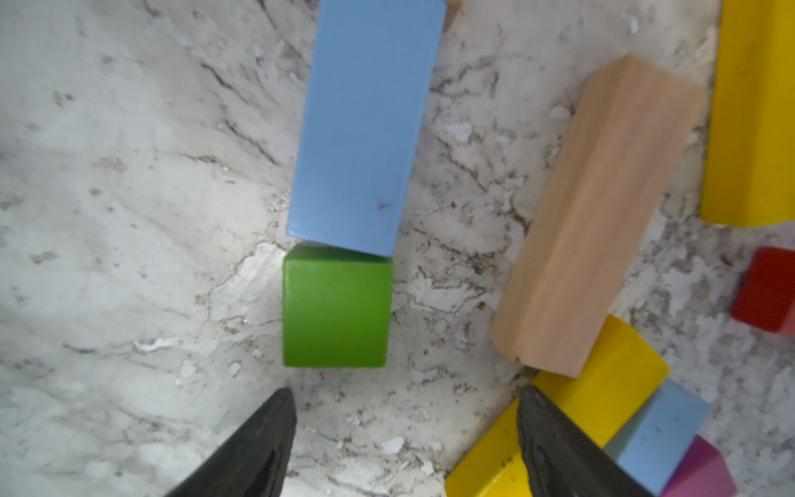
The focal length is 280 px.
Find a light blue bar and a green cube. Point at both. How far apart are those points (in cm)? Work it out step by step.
Light blue bar: at (366, 125), depth ≈ 6.9 cm
Green cube: at (336, 307), depth ≈ 7.7 cm
Difference across the image ≈ 4.5 cm
Depth difference = 7.7 - 6.9 = 0.8 cm
Total distance = √(difference across the image² + depth difference²) = √(4.5² + 0.8²) = 4.6 cm
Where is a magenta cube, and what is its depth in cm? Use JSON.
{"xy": [702, 473], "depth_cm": 11.3}
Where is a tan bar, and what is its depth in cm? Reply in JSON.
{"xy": [597, 215], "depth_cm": 8.3}
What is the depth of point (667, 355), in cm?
11.8
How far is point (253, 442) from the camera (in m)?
0.073
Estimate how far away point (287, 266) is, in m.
0.073
